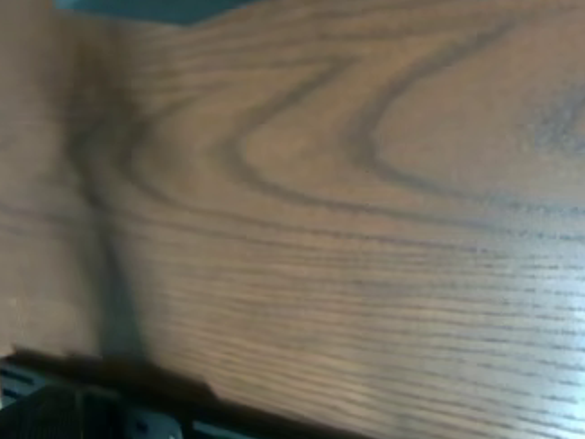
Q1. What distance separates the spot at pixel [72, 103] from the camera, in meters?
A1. 0.467

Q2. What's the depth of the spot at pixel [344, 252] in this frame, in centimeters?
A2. 30.9

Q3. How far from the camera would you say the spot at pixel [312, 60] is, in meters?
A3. 0.303

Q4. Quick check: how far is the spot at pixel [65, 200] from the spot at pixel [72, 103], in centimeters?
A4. 8.2

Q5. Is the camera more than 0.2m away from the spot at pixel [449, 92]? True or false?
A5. True.

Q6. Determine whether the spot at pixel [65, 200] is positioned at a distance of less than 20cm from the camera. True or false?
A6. False.

